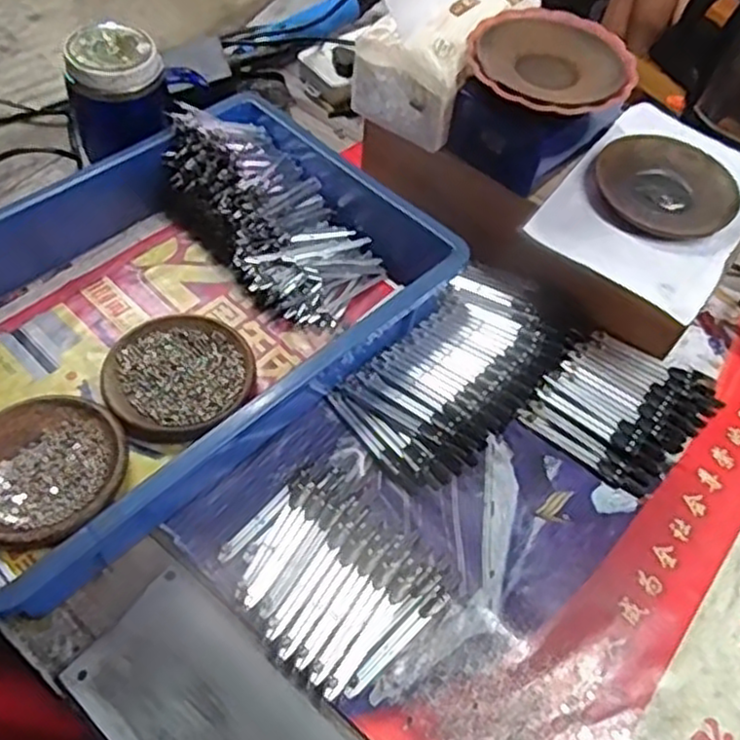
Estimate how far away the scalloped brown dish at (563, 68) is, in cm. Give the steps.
Opposite edges: (471, 32), (631, 91)
True size ~ 13.8 cm
Apparent size = sqrt((631 - 471)**2 + (91 - 32)**2) = 171 px
Focal length ~ 710 px
Depth = focal length * true size / apparent size = 710 * 13.8 / 171 = 57.3 cm
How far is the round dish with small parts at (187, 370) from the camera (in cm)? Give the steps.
Opposite edges: (100, 378), (256, 378)
True size ~ 12.6 cm
Apparent size = 256 - 100 = 156 px
Depth = focal length * true size / apparent size = 710 * 12.6 / 156 = 57.3 cm
